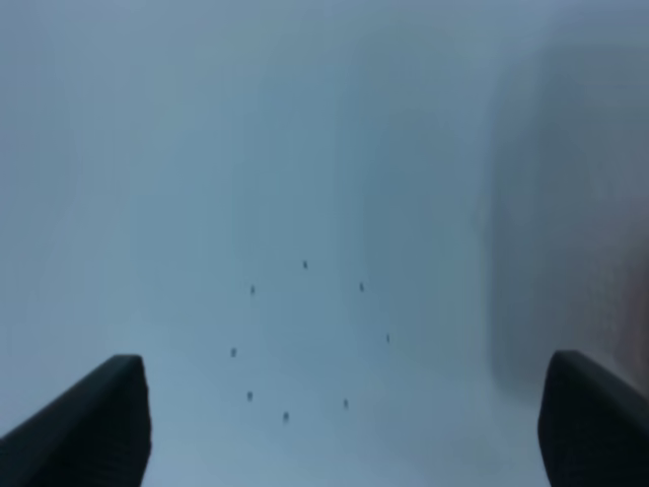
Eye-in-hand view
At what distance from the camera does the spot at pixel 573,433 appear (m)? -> 0.103 m
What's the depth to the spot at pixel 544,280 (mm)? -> 348 mm
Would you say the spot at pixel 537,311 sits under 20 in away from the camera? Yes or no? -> Yes
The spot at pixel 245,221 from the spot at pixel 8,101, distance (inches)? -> 5.1 in
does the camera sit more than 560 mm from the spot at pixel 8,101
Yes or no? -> No
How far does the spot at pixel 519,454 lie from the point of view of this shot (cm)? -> 36.4 cm
